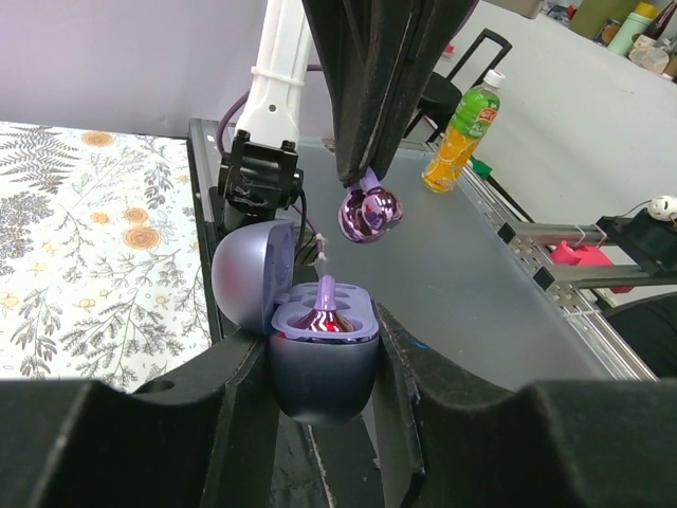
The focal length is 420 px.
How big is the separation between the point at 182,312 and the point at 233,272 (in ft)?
1.18

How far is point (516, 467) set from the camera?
41mm

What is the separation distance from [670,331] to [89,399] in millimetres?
949

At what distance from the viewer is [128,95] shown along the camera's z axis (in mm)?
631

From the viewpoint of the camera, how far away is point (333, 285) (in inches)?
4.28

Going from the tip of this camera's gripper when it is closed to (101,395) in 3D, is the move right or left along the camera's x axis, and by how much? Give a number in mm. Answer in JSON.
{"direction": "left", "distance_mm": 19}

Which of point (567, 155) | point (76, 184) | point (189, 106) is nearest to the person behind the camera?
point (76, 184)

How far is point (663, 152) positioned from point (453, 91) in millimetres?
954

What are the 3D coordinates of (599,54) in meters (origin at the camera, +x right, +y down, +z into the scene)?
(1.293, -0.977, 1.969)

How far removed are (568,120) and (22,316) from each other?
2.42m

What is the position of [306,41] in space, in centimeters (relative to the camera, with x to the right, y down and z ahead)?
(-2.3, -20.3, 38.7)

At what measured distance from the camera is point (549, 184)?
2.22 m

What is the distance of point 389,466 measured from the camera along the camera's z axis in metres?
0.10

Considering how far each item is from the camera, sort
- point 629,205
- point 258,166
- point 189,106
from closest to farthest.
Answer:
point 258,166, point 189,106, point 629,205

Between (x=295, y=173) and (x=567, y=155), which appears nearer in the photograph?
(x=295, y=173)

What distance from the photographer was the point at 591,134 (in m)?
2.02

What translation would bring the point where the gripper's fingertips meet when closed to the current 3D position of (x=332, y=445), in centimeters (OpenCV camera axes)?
(0.4, 15.1, 22.5)

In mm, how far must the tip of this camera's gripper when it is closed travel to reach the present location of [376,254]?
450

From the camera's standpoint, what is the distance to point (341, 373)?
93mm

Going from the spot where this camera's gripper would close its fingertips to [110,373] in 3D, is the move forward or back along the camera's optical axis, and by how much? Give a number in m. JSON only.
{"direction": "forward", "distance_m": 0.212}

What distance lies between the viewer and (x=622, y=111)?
6.234 feet

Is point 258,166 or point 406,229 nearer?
point 258,166

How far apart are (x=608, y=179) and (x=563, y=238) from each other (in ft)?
5.06

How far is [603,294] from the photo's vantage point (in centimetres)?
78.2

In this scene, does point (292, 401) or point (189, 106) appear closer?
point (292, 401)

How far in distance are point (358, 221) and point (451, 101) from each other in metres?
1.77

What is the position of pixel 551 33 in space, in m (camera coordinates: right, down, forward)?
(1.163, -1.178, 2.152)
